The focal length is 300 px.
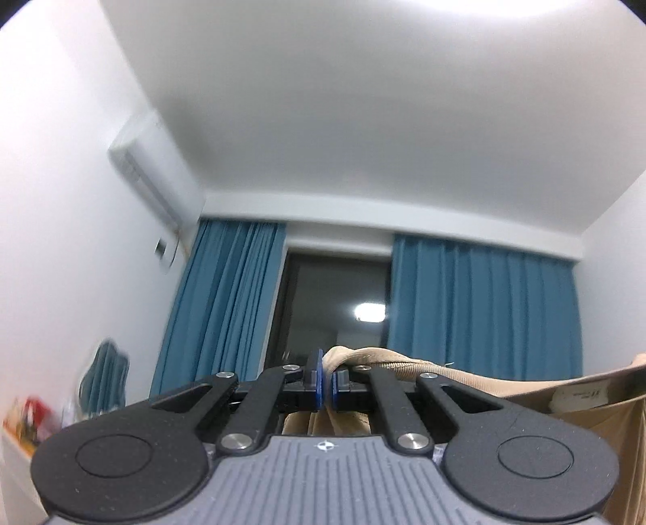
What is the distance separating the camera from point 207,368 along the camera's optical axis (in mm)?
1831

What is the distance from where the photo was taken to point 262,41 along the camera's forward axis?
988 millimetres

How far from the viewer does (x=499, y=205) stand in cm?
180.0

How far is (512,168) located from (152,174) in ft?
6.790

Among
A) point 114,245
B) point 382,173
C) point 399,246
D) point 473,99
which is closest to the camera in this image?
point 473,99

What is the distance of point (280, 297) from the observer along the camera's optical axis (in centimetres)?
221.8

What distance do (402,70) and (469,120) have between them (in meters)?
0.443

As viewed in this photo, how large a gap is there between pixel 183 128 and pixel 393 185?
1380 millimetres

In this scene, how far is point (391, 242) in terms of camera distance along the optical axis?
7.055ft

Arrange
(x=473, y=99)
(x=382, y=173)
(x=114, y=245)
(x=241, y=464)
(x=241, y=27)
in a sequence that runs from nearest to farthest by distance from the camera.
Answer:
(x=241, y=464) → (x=241, y=27) → (x=473, y=99) → (x=114, y=245) → (x=382, y=173)

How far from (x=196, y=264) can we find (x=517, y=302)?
2.346 metres

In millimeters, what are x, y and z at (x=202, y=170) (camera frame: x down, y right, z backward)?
(-778, -878, -1905)

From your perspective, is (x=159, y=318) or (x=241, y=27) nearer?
(x=241, y=27)

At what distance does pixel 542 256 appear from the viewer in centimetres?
193.9

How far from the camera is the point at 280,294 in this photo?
2.226 meters

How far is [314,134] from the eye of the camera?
1528 millimetres

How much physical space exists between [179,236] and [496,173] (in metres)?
2.171

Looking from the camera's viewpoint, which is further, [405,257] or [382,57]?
[405,257]

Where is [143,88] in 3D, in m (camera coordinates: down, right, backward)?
(-1.067, -1.014, -1.190)

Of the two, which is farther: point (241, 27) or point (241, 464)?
point (241, 27)

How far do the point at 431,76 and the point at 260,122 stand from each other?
0.926m

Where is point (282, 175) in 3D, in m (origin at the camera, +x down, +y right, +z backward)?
(-0.697, -0.292, -1.894)

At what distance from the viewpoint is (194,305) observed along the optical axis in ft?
6.518
